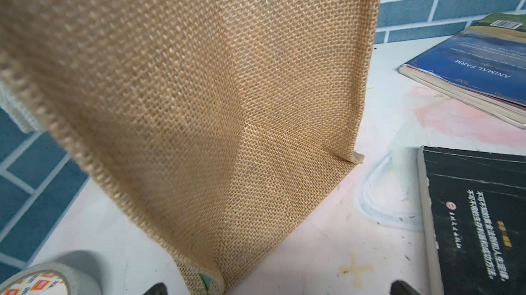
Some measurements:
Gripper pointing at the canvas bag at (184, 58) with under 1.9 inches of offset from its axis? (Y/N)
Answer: N
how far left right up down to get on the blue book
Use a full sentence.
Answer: 10.5 inches to the right and 2.1 inches up should do it.
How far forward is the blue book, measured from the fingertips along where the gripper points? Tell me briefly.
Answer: Something like 8.3 inches.
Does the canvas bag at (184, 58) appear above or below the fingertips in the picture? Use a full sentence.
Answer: In the picture, the canvas bag at (184, 58) is above the fingertips.
